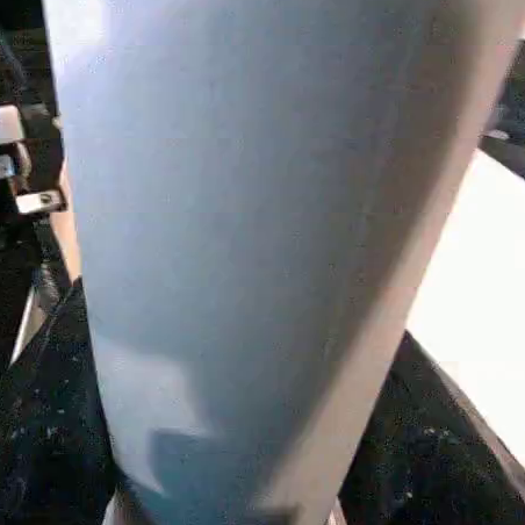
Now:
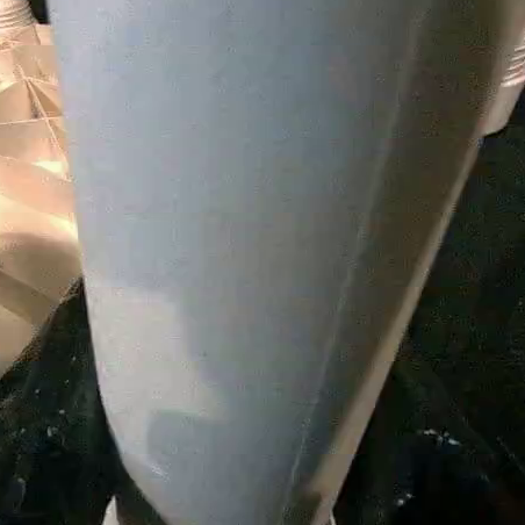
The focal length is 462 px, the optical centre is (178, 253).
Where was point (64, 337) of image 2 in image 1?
on the gripper
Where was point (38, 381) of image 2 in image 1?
on the gripper
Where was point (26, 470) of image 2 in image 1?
on the gripper
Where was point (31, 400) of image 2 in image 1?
on the gripper
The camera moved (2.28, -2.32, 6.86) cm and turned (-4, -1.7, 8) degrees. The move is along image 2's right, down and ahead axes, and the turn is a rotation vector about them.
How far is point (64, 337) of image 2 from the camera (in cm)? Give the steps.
Match in image 1: it moves with the camera, so can't triangulate
Depth: about 7.6 cm
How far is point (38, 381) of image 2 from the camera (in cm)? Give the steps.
Match in image 1: it moves with the camera, so can't triangulate
Depth: about 6.8 cm
